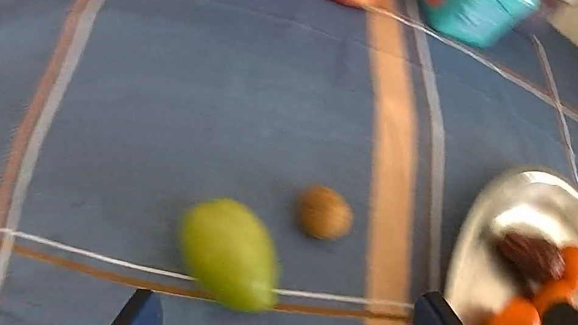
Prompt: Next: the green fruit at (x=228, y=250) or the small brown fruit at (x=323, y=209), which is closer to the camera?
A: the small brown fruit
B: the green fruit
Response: B

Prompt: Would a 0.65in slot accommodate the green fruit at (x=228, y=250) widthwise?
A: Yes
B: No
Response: B

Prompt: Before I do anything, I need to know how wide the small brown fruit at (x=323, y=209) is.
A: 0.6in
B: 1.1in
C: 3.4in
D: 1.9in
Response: B

